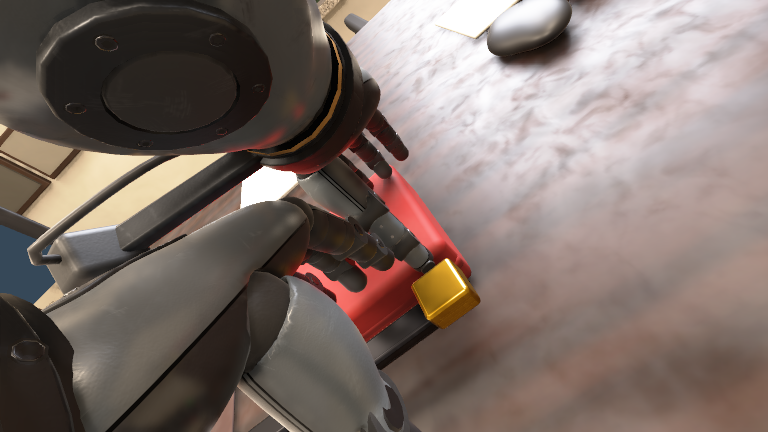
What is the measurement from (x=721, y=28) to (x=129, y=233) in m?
0.432

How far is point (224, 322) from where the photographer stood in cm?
6.8

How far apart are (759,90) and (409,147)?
1.032 ft

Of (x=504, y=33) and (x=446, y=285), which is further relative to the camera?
(x=504, y=33)

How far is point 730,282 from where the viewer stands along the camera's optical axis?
0.191m

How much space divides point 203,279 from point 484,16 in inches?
22.76

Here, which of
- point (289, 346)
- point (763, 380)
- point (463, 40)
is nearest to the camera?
point (289, 346)

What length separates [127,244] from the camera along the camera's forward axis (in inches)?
4.93

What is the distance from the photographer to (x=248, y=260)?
8.5 cm

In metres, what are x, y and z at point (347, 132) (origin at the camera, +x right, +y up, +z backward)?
(-0.015, 0.035, -0.142)

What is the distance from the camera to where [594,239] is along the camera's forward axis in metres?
0.248

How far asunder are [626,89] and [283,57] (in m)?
0.331

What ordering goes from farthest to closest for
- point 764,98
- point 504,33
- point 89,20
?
1. point 504,33
2. point 764,98
3. point 89,20

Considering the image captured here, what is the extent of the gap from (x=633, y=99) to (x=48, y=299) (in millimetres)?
4108

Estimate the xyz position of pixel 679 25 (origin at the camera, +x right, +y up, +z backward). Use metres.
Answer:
(0.265, 0.171, -0.305)

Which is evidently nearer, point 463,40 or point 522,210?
point 522,210

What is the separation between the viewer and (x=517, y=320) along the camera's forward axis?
0.816ft

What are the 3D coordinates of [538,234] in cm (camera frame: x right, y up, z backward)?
(12.5, -1.5, -27.6)

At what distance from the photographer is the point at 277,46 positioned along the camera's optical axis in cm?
8.2

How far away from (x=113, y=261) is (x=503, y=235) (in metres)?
0.265

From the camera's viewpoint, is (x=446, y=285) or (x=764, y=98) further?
(x=764, y=98)

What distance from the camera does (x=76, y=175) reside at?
2538 millimetres

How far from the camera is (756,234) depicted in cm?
19.6
